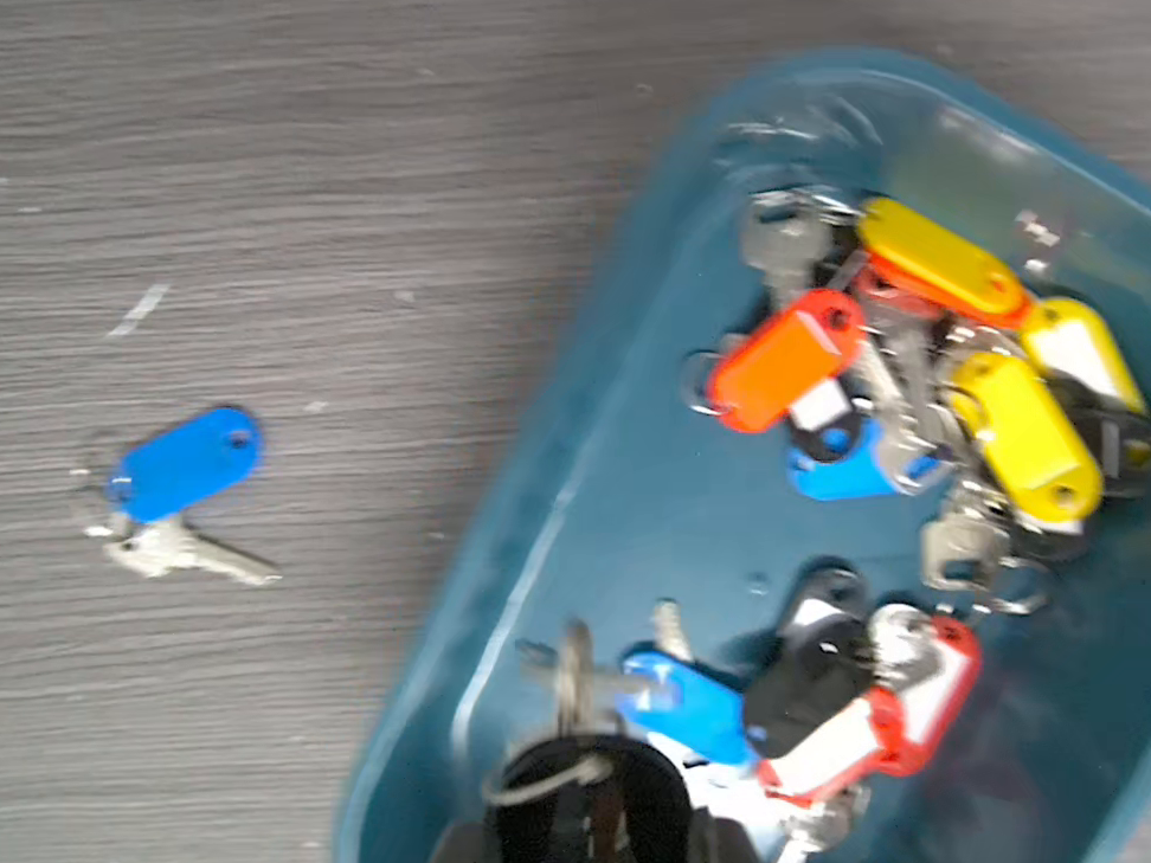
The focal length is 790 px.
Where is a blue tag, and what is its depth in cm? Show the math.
Position in the image: (198, 459)
Opposite edges: (110, 503), (258, 429)
Size in pixels = √((258 − 110)² + (503 − 429)²) = 165 px
Real size ≈ 5.1 cm
Distance = focal length × real size ÷ size in pixels = 790 × 5.1 ÷ 165 = 24.4 cm
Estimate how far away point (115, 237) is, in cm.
24.6
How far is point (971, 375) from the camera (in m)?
0.223
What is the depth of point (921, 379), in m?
0.230
